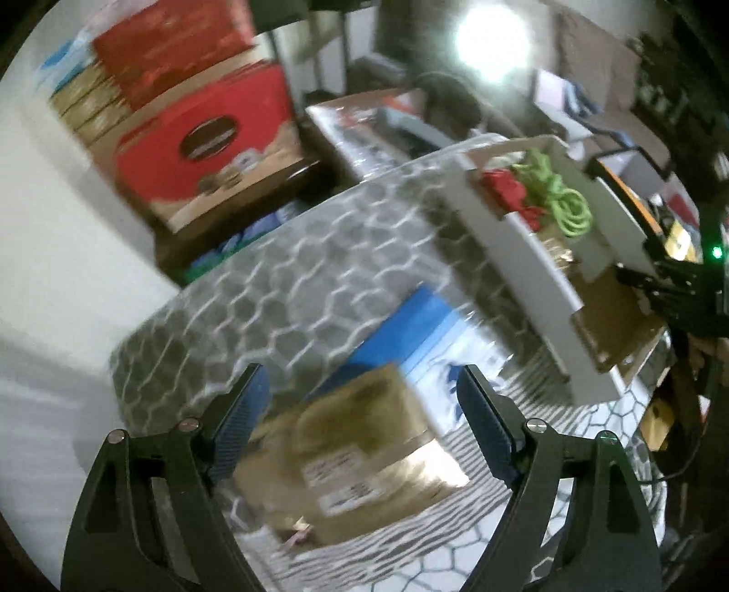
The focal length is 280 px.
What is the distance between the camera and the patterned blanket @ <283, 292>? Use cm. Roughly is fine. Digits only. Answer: 24
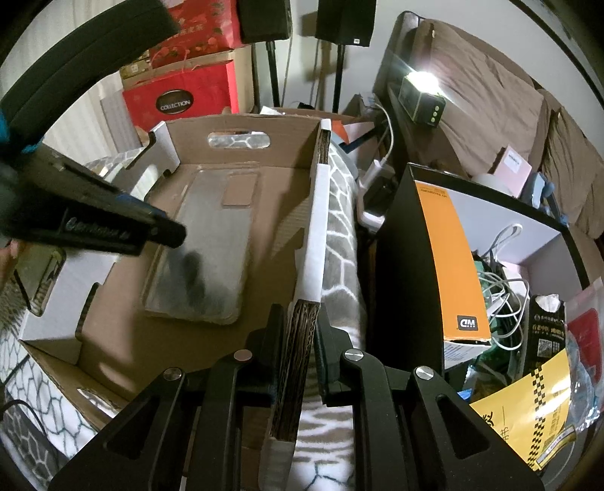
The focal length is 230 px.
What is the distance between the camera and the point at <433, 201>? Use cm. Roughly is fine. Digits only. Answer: 16
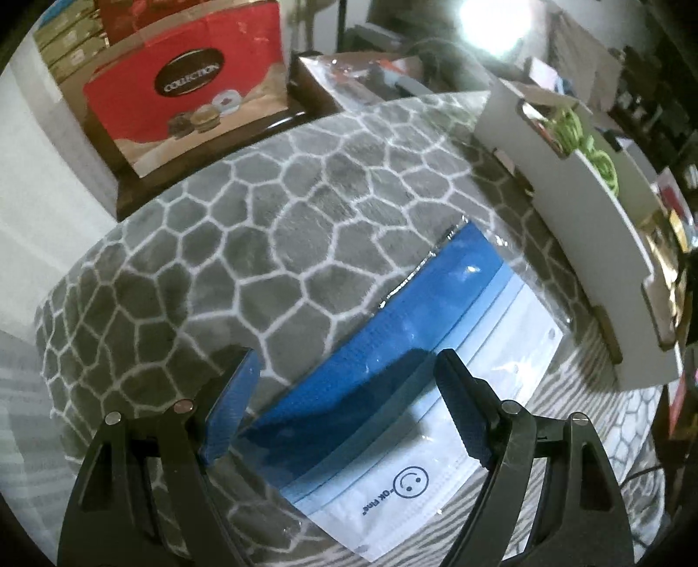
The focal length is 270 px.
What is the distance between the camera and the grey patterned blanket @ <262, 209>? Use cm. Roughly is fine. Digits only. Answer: 14
